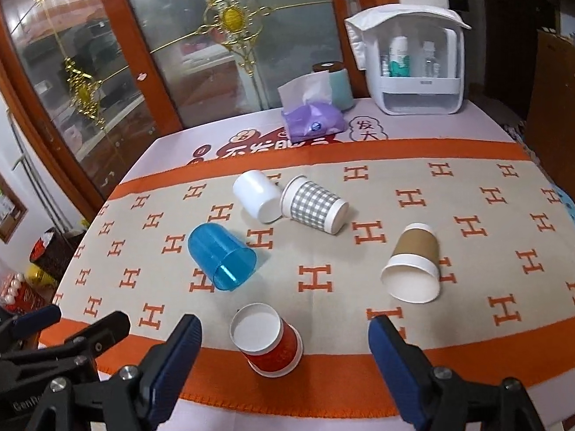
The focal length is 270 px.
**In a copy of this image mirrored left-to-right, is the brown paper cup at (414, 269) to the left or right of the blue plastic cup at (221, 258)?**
left

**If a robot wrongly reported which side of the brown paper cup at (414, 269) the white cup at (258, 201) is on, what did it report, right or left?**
right

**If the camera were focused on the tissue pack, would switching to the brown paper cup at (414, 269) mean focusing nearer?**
yes

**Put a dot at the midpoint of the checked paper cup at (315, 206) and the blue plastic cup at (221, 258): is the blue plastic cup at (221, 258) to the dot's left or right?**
left

